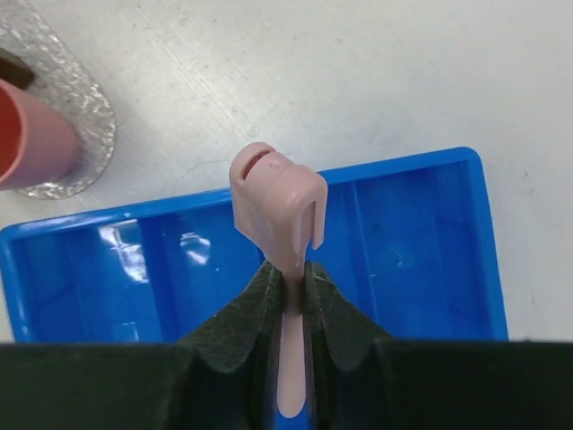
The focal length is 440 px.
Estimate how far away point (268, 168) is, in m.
0.100
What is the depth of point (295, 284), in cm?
12.6
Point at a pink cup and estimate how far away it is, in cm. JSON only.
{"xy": [8, 142], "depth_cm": 35.8}
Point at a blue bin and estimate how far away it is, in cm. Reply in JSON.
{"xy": [140, 273], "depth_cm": 38.5}
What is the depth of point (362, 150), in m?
0.399
